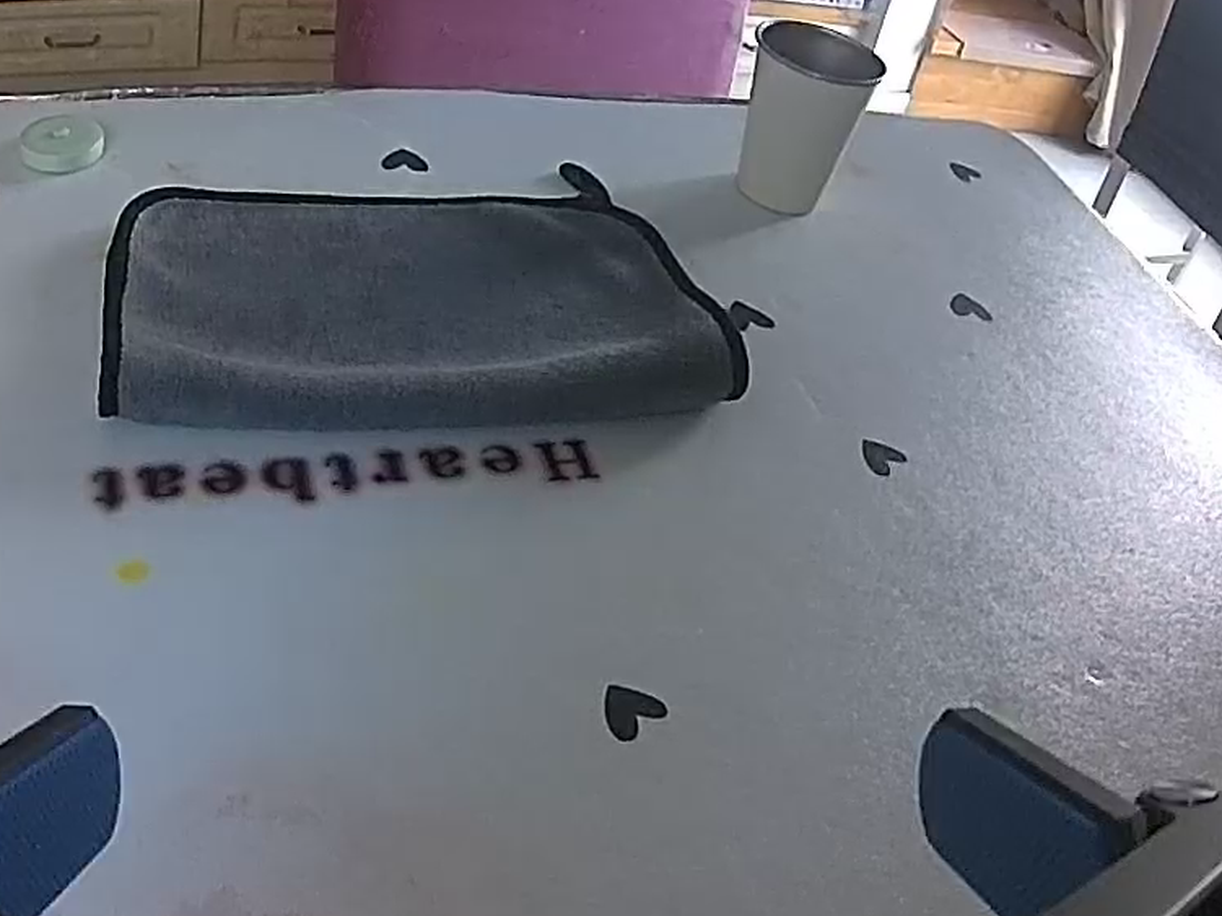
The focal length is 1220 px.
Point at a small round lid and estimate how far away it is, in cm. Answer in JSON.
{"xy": [61, 140], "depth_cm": 66.0}
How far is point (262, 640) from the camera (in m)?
0.45
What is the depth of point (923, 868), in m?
0.41
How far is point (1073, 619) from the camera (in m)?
0.53
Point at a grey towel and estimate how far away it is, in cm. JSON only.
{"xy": [418, 308], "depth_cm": 59.8}
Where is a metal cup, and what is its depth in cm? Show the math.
Pixel: (809, 121)
Edge pixels: (750, 94), (846, 142)
Apparent span = √((846 - 750)² + (142 - 94)²) = 107 px
Actual span ≈ 6.6 cm
Depth = focal length · actual span / apparent span = 1220 · 6.6 / 107 = 75.3 cm
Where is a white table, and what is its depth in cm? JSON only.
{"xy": [362, 633], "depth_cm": 45.8}
